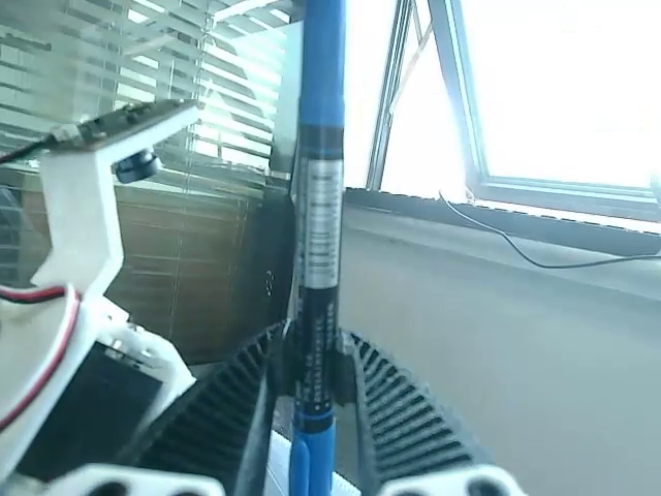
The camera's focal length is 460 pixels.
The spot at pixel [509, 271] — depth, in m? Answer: 0.472
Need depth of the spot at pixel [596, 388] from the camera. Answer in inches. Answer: 16.4
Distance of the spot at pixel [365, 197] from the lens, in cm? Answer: 58.0
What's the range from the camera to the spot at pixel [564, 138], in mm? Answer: 840
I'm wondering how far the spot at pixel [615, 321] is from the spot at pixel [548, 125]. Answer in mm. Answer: 548
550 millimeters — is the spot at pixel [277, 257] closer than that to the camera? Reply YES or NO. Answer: NO
